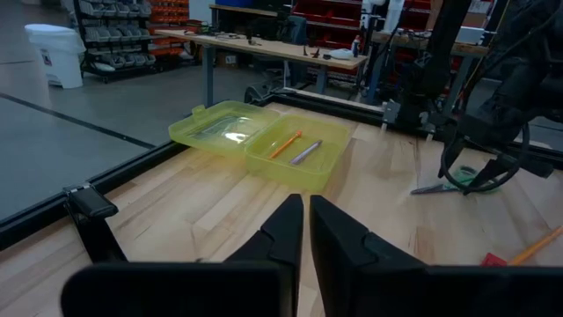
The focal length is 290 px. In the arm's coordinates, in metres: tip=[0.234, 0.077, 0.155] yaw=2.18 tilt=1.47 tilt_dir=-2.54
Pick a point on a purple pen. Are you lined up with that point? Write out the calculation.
Purple pen: pixel (300, 158)
Where the gripper would land if lowered straight down: below the image
Error right in the image: about 0.033 m
Error up in the image: about 0.369 m
Image right, in the arm's axes = (cos(yaw), sin(yaw)) = (cos(2.18), sin(2.18)) = (-0.572, 0.820)
Image up, in the arm's axes = (-sin(yaw), cos(yaw)) = (-0.820, -0.572)
Move = error right * image right + error up * image up = 0.033 * (-0.572, 0.820) + 0.369 * (-0.820, -0.572) = (-0.321, -0.184) m
Target = tip + move = (0.234, 0.077) + (-0.321, -0.184) = (-0.087, -0.107) m
Distance to move = sqrt((-0.321)^2 + (-0.184)^2) = 0.370 m
Lined up (within 0.02 m)? 0.370 >= 0.02, so no
